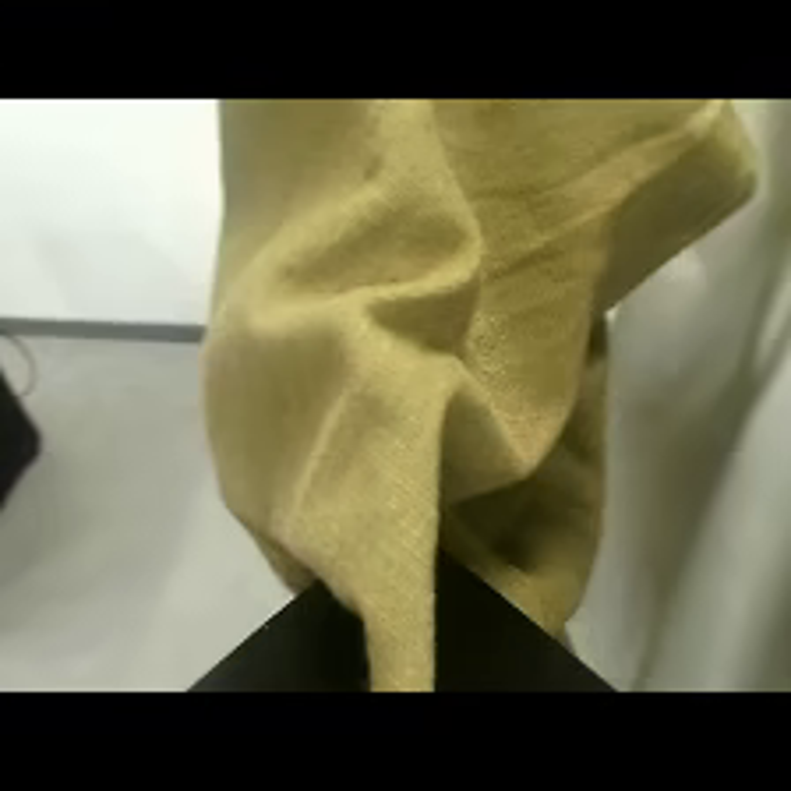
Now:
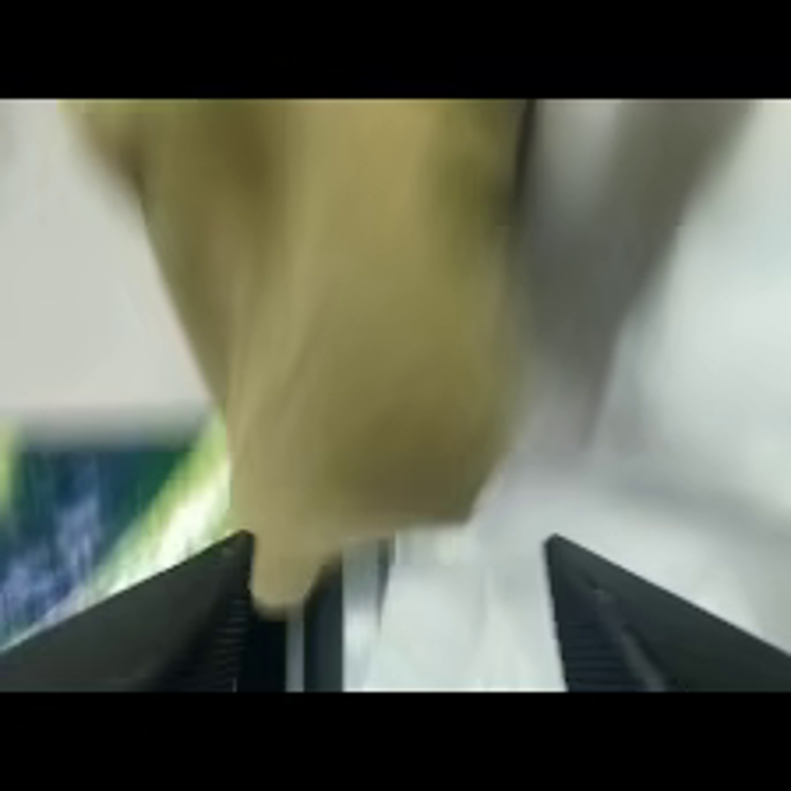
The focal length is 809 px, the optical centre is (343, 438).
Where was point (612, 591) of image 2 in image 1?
on the gripper
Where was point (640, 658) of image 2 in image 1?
on the gripper
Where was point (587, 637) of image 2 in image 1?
on the gripper
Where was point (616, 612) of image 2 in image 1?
on the gripper
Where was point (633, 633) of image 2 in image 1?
on the gripper
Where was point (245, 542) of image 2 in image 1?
on the gripper
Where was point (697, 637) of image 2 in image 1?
on the gripper
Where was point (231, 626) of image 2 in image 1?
on the gripper
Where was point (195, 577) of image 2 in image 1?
on the gripper
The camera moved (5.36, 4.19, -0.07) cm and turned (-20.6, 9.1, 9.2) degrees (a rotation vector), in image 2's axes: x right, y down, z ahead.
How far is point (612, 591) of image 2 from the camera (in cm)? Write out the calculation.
Same point in image 1: it moves with the camera, so can't triangulate
Depth by eye ≈ 13.2 cm
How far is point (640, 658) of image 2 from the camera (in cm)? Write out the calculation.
Same point in image 1: it moves with the camera, so can't triangulate
Depth by eye ≈ 11.8 cm
